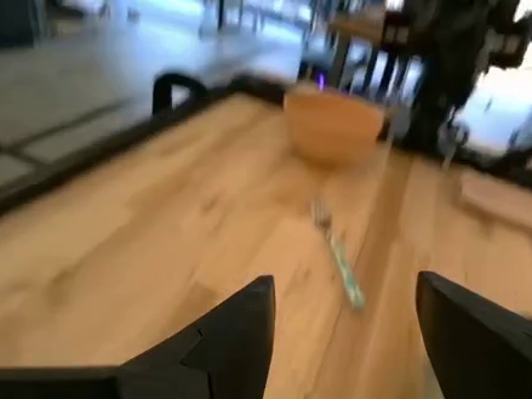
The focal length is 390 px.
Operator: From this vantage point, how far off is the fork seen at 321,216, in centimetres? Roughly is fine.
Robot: roughly 48 cm
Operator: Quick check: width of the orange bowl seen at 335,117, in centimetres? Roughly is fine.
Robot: roughly 13 cm
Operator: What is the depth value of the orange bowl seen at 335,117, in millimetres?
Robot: roughly 633 mm
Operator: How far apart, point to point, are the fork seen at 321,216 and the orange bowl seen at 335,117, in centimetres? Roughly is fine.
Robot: roughly 22 cm
